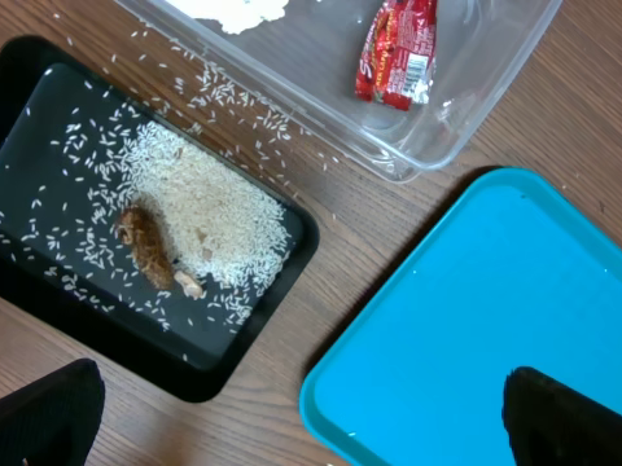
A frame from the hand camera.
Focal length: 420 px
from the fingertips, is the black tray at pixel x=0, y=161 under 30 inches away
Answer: Yes.
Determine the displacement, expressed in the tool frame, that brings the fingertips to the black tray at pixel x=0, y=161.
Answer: Left by 9.8 inches, down by 0.9 inches, forward by 10.2 inches.
